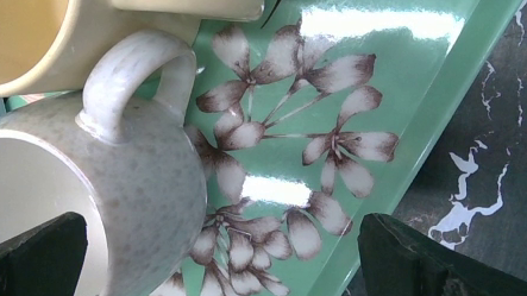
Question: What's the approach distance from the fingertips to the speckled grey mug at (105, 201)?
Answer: Roughly 0.008 m.

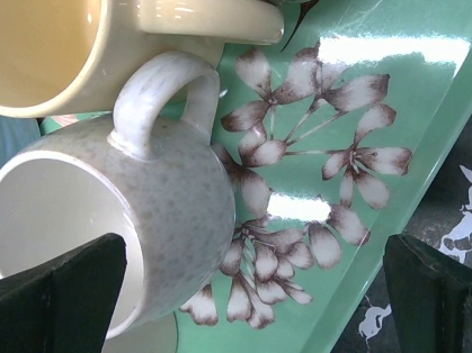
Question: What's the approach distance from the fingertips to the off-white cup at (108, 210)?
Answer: Roughly 0.060 m.

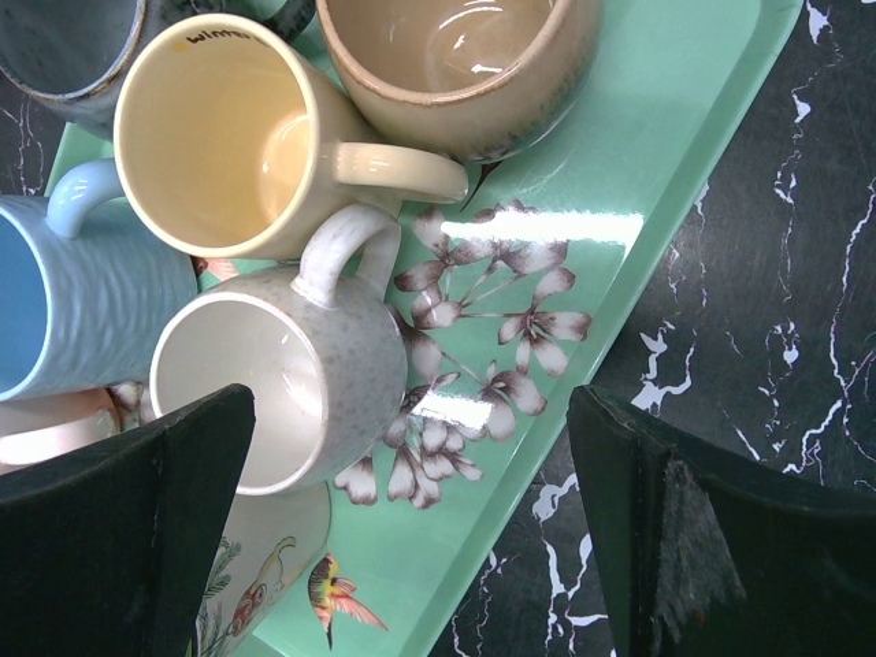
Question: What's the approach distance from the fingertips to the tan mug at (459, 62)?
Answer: Roughly 0.166 m.

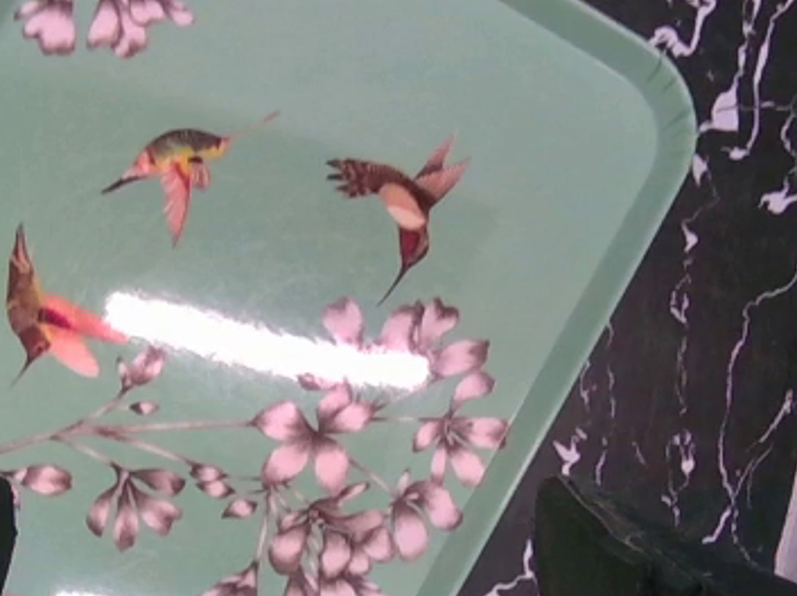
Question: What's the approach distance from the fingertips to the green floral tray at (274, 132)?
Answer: Roughly 0.258 m.

